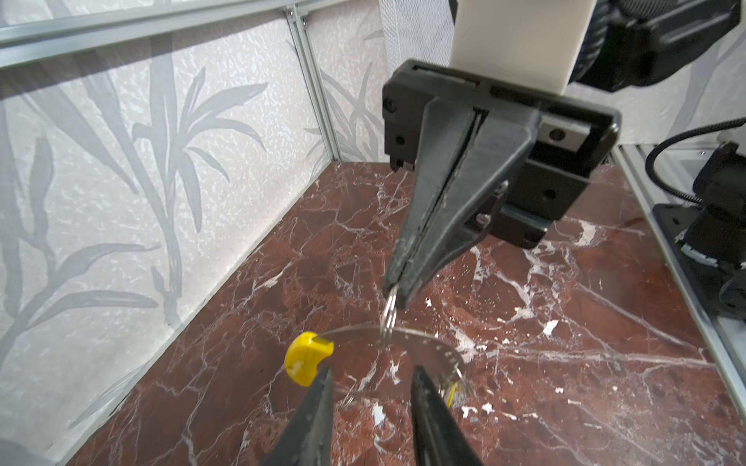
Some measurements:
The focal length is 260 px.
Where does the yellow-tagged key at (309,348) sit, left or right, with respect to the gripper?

Left

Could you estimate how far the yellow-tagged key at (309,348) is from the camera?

12.6 cm

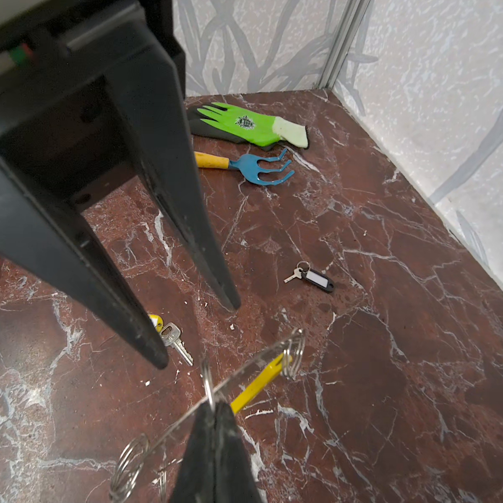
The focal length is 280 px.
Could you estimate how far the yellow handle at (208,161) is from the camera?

48.6 cm

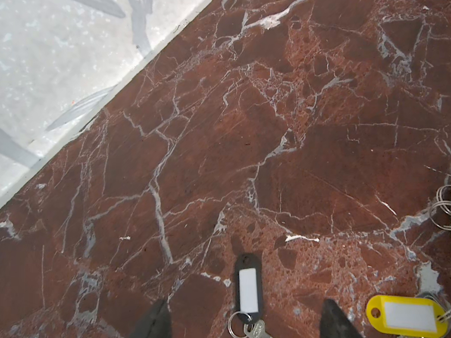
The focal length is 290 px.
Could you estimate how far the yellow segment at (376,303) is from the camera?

20.6 cm

